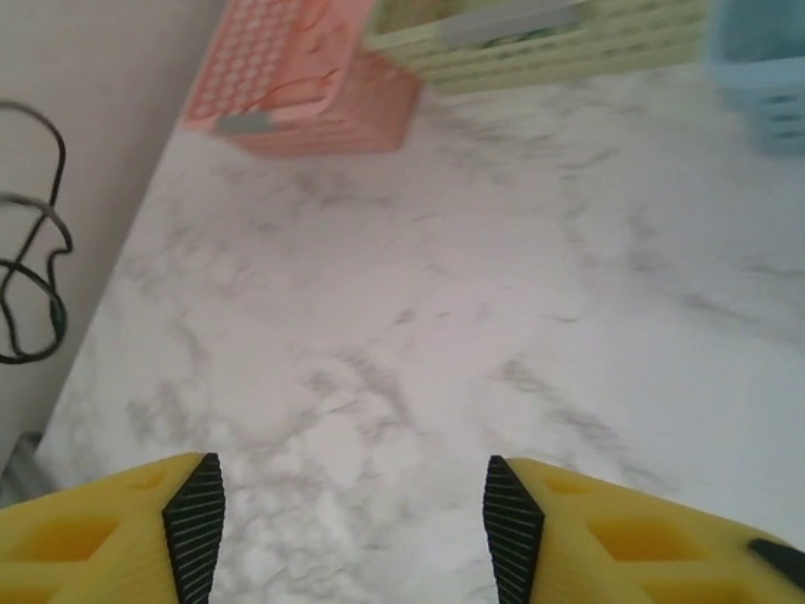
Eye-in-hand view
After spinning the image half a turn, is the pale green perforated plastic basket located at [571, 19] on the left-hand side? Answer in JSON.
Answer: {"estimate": "yes"}
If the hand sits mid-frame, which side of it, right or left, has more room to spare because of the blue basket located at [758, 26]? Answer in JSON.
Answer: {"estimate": "left"}
